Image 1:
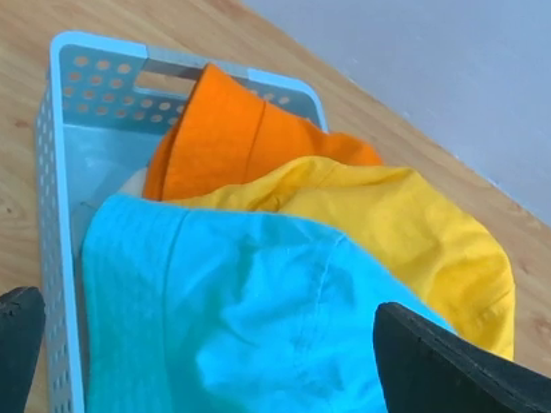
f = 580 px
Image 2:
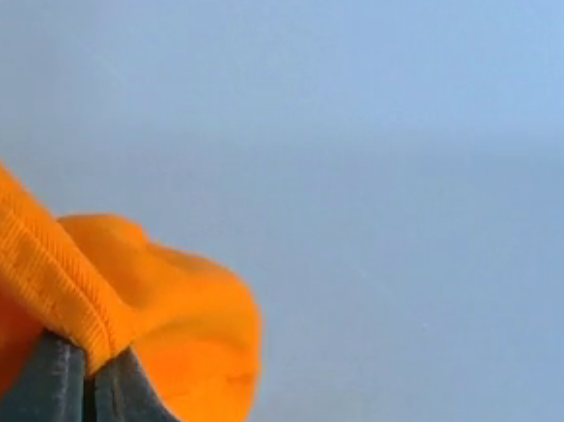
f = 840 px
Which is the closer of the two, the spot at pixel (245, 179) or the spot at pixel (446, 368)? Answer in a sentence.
Looking at the spot at pixel (245, 179) and the spot at pixel (446, 368), the camera sits closer to the spot at pixel (245, 179).
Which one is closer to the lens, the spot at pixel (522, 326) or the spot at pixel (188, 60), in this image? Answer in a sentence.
Of the spot at pixel (522, 326) and the spot at pixel (188, 60), the shallower in depth is the spot at pixel (188, 60).
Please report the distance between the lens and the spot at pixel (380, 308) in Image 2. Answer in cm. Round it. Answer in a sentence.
The spot at pixel (380, 308) in Image 2 lies at roughly 69cm from the camera.
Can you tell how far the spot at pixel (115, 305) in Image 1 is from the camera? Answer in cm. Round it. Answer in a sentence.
Looking through the camera, the spot at pixel (115, 305) in Image 1 is about 29cm away.
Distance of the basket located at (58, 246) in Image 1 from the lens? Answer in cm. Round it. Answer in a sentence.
Measured from the camera, the basket located at (58, 246) in Image 1 is 30cm away.
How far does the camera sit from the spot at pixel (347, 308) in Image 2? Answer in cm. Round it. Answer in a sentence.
Relative to the camera, the spot at pixel (347, 308) in Image 2 sits at a depth of 69cm.
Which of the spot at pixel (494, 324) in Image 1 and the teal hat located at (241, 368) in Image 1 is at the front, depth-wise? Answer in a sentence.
Checking the spot at pixel (494, 324) in Image 1 against the teal hat located at (241, 368) in Image 1, the one with less depth is the teal hat located at (241, 368) in Image 1.
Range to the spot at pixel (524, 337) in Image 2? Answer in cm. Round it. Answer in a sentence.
Looking through the camera, the spot at pixel (524, 337) in Image 2 is about 73cm away.
